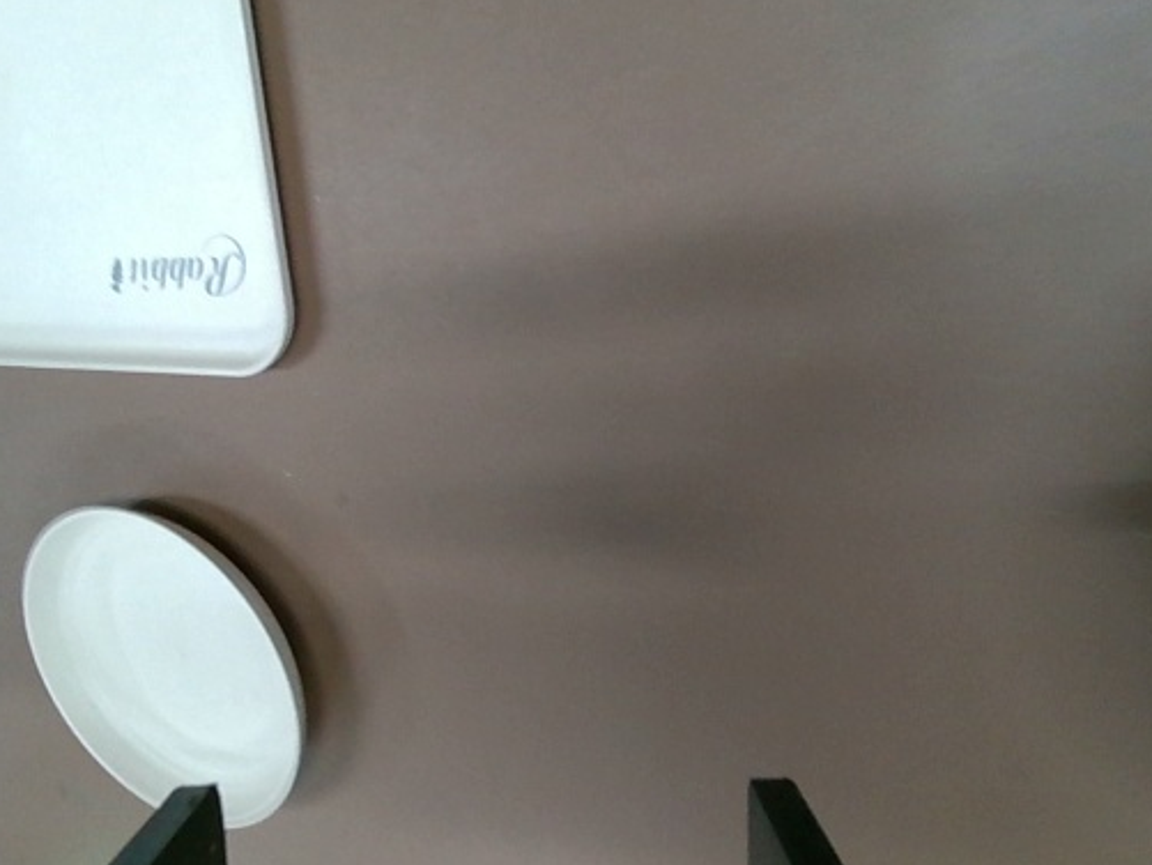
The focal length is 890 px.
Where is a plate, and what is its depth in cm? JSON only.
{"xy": [162, 659], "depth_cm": 51.8}
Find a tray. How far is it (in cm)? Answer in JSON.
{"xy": [60, 136], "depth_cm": 41.5}
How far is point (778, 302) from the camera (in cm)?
31.1
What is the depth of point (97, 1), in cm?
38.1
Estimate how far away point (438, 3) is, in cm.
32.6
